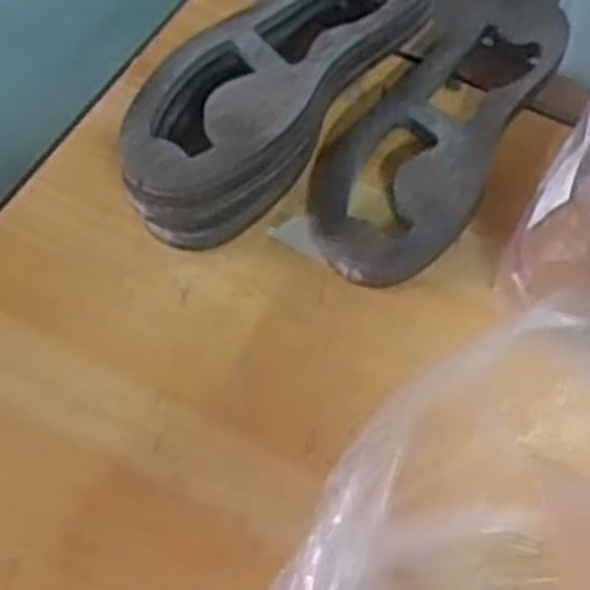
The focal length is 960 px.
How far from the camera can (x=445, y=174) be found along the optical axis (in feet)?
2.235

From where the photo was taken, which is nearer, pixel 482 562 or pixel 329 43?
pixel 482 562

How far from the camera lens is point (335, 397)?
620 mm

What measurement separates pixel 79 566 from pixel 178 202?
0.233 m

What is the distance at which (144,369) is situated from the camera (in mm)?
638

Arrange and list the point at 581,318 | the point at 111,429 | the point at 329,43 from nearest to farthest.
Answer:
the point at 581,318 < the point at 111,429 < the point at 329,43

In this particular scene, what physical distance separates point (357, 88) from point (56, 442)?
346 mm

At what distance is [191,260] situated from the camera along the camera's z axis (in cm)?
68.3

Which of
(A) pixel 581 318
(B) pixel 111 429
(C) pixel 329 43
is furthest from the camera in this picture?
(C) pixel 329 43

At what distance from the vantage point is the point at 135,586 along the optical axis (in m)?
0.571

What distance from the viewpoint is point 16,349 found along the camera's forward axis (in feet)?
2.096

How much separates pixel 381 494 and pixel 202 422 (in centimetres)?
19.7

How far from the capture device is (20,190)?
71.3 centimetres

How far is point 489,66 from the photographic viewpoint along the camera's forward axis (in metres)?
0.774

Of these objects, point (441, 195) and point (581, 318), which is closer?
point (581, 318)

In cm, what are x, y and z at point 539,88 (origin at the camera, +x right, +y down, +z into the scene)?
(19.1, -16.1, 74.2)

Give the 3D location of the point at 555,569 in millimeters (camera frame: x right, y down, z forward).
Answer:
(153, 161, 556)

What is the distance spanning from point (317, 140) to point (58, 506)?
319 mm

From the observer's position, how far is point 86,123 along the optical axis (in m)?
0.731

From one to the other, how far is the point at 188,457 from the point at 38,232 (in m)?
0.200

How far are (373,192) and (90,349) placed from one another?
0.771ft

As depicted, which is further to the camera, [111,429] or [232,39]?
[232,39]

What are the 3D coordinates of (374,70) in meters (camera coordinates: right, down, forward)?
(0.062, -0.176, 0.752)
